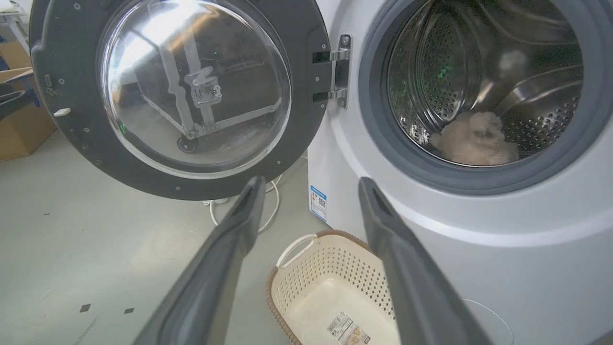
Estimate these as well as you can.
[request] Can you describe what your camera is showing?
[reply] A white front-loading machine stands open with a fluffy, pale item in its drum, and a cream basket sits on the floor below, between my gripper fingers.
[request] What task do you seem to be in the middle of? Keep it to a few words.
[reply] Loading or unloading a washing machine
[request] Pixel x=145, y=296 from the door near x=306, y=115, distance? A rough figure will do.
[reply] about 62 cm
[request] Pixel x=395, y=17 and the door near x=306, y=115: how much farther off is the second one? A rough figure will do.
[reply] about 12 cm
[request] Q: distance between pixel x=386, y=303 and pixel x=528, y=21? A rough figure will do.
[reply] about 70 cm
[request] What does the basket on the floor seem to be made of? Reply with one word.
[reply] Plastic
